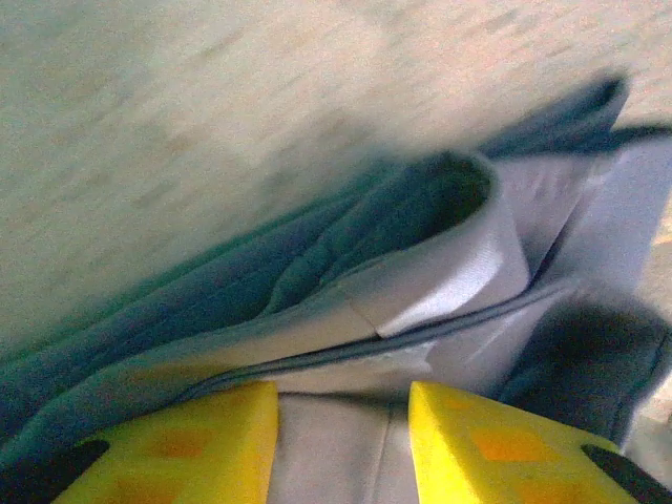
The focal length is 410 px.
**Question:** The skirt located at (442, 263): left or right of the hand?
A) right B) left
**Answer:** A

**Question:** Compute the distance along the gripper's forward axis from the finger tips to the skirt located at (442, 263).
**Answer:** 0.7 centimetres

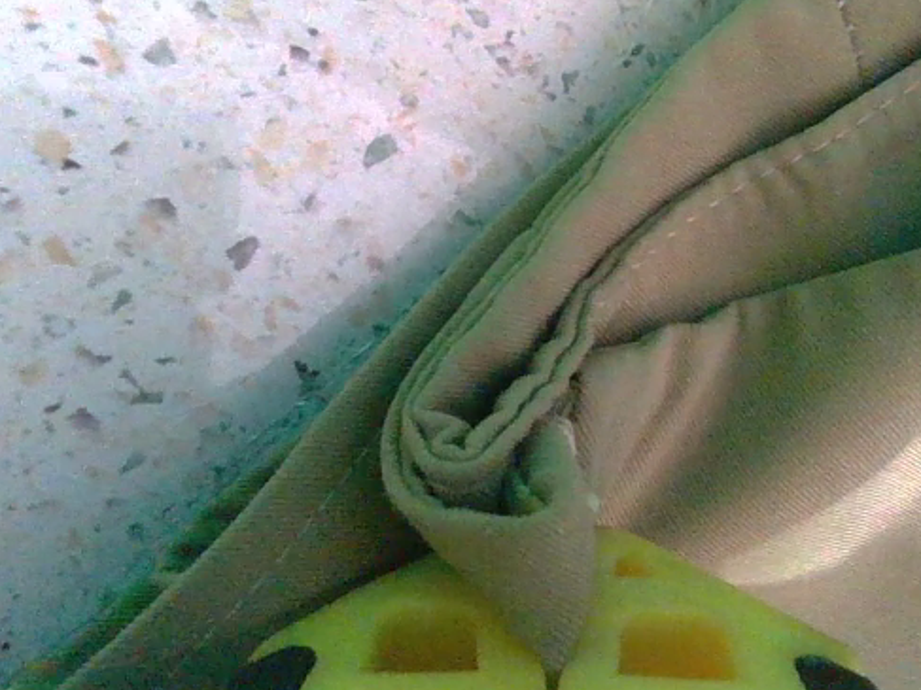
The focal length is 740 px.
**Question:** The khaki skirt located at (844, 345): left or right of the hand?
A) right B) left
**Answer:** A

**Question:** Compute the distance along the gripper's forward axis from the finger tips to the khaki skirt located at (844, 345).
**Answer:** 1.4 centimetres

